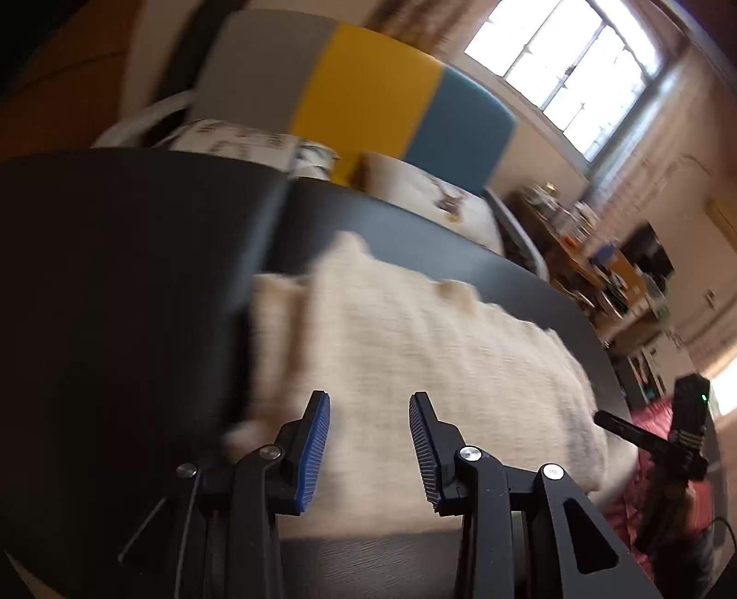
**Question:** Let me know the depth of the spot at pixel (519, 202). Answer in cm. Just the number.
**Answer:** 125.0

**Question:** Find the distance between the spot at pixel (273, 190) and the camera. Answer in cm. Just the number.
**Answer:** 34.6

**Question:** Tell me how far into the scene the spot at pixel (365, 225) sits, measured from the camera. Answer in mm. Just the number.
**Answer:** 380

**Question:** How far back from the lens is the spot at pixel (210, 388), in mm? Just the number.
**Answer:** 170

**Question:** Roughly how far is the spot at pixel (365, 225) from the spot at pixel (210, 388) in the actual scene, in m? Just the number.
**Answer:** 0.297

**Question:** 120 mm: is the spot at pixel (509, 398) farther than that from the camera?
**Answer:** Yes.

